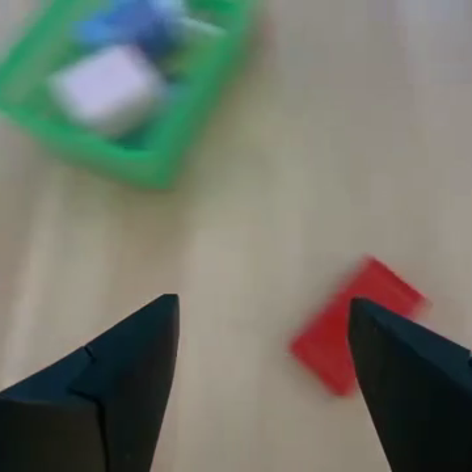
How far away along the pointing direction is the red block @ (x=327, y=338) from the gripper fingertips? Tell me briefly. 7.4 cm in the pointing direction.
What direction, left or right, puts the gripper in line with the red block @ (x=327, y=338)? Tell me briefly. Right, judging by the image.
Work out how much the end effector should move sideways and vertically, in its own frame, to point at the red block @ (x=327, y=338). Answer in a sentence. The gripper should go 3.8 cm to the right and 5.5 cm down.
